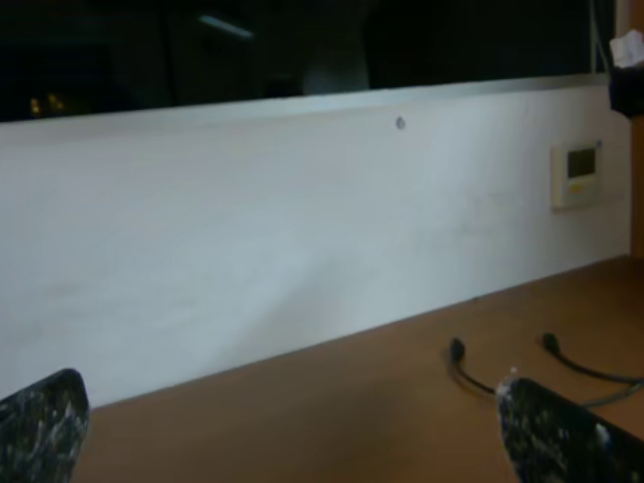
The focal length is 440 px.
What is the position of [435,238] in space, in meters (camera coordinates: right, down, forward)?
(0.197, -0.006, 0.773)

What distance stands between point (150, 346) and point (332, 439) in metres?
0.287

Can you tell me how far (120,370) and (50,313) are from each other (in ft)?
0.392

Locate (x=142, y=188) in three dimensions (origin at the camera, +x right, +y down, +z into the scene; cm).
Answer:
(-23.6, -7.0, 56.3)

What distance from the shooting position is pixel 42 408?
7.5 cm

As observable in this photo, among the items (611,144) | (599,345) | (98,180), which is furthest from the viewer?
(611,144)

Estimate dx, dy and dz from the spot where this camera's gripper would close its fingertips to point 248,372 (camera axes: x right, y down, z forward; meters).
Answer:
(-0.103, 0.158, 0.541)

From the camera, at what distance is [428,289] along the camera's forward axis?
30.76 inches

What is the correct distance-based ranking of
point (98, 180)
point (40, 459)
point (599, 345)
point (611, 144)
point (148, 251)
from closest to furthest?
point (40, 459) < point (98, 180) < point (148, 251) < point (599, 345) < point (611, 144)

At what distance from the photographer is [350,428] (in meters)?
0.486

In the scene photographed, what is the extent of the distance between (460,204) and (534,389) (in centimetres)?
73.2

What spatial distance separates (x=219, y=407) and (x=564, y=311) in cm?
57.1

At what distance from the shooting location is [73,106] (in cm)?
59.2

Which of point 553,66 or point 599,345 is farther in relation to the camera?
point 553,66

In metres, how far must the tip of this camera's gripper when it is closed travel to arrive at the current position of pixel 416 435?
0.422

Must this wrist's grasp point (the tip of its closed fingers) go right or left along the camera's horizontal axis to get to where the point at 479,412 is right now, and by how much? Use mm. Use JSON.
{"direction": "right", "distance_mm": 180}

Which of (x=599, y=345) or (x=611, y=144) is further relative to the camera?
(x=611, y=144)

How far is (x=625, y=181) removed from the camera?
95.9 centimetres

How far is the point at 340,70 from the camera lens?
74.5cm

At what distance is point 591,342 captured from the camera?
2.033 feet

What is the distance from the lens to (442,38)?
2.685 ft

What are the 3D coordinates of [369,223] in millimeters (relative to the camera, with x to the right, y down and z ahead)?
(76, -29, 712)

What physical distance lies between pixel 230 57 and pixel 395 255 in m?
0.415

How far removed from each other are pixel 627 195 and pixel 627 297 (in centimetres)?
31.7

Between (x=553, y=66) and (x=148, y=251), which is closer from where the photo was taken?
(x=148, y=251)

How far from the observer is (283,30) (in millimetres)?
696

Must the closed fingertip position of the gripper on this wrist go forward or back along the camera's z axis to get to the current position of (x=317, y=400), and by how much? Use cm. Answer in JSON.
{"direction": "forward", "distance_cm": 45.4}
